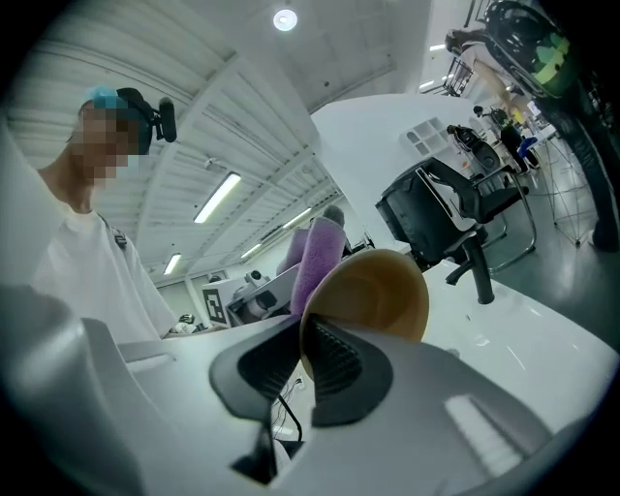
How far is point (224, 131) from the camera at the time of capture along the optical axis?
1.408 meters

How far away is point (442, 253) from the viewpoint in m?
1.094

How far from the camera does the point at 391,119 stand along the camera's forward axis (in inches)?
85.20

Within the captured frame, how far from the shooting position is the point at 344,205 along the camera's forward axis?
4.759 m

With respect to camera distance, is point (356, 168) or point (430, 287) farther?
point (356, 168)

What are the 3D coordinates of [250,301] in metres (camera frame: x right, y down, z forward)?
(-0.070, 0.070, 0.166)

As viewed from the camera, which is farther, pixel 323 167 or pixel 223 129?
pixel 323 167

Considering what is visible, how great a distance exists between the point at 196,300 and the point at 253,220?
11.174 ft

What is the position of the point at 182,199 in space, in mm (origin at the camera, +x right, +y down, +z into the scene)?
(-2059, -749, 1935)

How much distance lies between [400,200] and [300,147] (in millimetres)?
2056

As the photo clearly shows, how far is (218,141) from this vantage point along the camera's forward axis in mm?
1494

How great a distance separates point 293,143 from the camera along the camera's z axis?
7.375 ft

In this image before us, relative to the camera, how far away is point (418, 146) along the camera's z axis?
6.319 feet

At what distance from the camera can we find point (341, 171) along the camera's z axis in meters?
1.935

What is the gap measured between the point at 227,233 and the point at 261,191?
5.554 ft

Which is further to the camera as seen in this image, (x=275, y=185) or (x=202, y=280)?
(x=202, y=280)

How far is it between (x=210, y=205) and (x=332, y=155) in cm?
206.3

